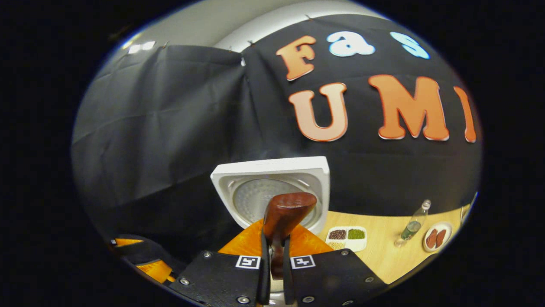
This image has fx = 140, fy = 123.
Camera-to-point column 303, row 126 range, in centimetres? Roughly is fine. Looking through the camera, point column 303, row 126 is about 71 cm away.
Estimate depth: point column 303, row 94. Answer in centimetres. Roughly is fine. The camera sees point column 303, row 94 at a depth of 64 cm.
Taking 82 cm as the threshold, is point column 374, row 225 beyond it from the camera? No
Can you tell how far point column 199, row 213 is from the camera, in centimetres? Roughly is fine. The photo places point column 199, row 213 at a depth of 75 cm.
